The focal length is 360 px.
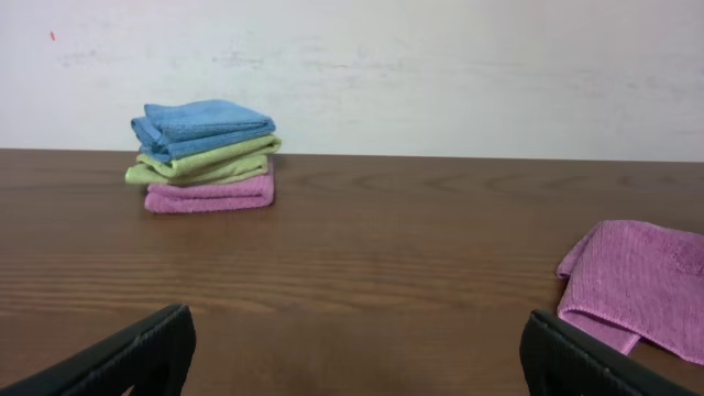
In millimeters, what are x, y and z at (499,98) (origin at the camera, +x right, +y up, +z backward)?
(257, 178, -631)

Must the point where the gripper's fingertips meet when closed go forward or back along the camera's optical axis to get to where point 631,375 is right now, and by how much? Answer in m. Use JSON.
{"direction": "back", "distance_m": 0.034}

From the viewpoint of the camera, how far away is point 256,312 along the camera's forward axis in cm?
31.6

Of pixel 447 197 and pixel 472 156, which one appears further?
pixel 472 156

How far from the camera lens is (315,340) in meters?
0.29

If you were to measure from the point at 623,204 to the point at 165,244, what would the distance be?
24.35 inches

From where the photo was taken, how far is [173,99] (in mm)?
612

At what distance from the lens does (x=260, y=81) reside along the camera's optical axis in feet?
1.99

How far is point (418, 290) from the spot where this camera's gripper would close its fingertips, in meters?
0.27

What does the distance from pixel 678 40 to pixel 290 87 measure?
662 millimetres

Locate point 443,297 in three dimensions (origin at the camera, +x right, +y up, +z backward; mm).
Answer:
(85, -95, -342)

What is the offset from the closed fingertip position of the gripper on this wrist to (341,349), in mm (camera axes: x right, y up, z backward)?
(-10, -88, -192)

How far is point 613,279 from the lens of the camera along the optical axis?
33.8 cm

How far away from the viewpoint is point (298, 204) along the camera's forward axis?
481 mm

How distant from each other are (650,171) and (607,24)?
0.27 m

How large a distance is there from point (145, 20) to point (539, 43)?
0.65 meters

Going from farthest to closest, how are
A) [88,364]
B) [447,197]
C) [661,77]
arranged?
[661,77]
[447,197]
[88,364]

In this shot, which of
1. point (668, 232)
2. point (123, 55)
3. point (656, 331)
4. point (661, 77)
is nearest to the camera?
point (656, 331)

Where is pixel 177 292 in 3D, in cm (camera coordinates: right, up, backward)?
(-16.6, -8.7, -33.3)

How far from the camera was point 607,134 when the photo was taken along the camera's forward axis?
665mm

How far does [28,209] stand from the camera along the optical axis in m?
0.45

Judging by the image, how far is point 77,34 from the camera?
1.858ft

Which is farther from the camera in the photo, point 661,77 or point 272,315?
point 661,77

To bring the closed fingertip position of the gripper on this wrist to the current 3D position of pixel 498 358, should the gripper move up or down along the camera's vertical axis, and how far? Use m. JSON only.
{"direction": "down", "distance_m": 0.095}

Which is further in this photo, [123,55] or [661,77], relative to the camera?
[661,77]

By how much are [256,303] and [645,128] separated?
751 mm

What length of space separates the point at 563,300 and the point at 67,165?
0.71 metres
